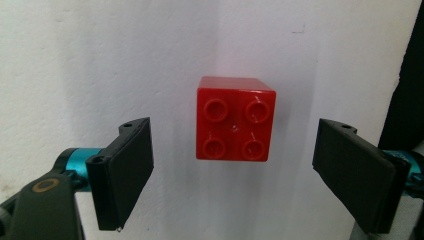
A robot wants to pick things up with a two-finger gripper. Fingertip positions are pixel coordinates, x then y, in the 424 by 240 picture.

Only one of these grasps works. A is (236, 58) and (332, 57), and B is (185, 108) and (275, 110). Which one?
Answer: B

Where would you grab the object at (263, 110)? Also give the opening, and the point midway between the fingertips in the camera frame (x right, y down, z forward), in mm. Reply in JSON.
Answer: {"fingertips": [[180, 108], [280, 111]], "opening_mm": 52, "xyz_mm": [10, -5, 113]}

